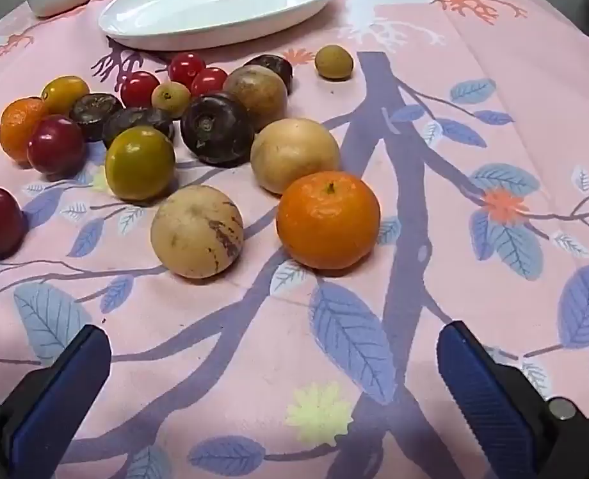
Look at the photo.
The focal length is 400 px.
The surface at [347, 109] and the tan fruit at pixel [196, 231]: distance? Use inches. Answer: 5.6
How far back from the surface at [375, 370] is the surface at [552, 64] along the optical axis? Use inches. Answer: 4.6
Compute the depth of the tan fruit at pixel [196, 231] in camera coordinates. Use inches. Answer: 6.1
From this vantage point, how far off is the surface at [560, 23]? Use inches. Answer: 12.0
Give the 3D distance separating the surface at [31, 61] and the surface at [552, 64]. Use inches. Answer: 21.3
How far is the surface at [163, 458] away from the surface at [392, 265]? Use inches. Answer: 4.9
